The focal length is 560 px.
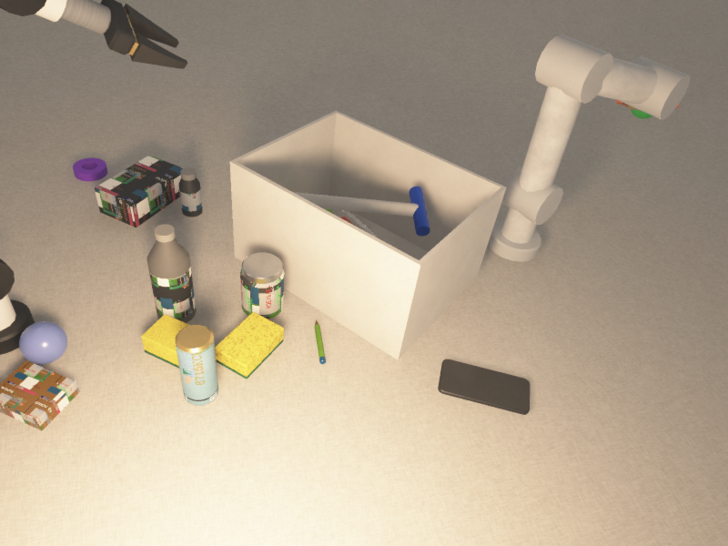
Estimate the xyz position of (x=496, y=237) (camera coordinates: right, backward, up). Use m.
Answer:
(0.289, -1.229, 0.078)

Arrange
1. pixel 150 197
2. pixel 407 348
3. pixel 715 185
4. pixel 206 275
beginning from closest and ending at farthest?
1. pixel 407 348
2. pixel 206 275
3. pixel 150 197
4. pixel 715 185

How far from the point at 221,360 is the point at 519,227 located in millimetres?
669

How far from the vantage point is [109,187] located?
1.157 meters

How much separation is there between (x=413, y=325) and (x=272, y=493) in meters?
0.352

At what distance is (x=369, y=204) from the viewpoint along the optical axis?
104.6 centimetres

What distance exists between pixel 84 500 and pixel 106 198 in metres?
0.633

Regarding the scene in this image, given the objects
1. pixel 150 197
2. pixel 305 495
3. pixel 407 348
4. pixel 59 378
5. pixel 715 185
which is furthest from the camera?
pixel 715 185

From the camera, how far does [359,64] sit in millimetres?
1960

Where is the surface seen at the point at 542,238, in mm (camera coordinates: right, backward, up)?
(414, -1304, 79)

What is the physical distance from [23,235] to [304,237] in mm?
588

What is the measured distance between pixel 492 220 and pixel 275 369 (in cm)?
48.6

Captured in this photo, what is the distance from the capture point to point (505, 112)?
70.84 inches

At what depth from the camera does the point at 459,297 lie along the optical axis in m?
1.123

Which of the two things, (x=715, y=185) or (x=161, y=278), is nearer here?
(x=161, y=278)

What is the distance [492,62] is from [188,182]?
1411mm

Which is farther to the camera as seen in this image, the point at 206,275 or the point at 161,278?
the point at 206,275

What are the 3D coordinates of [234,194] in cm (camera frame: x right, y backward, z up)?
(-23.7, -103.2, 14.4)

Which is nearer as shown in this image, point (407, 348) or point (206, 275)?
point (407, 348)

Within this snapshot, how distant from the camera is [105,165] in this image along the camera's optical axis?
129.2 cm

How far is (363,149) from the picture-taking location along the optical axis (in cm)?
118.3

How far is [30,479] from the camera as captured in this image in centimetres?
75.6

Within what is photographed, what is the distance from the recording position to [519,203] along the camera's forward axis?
1.155 m
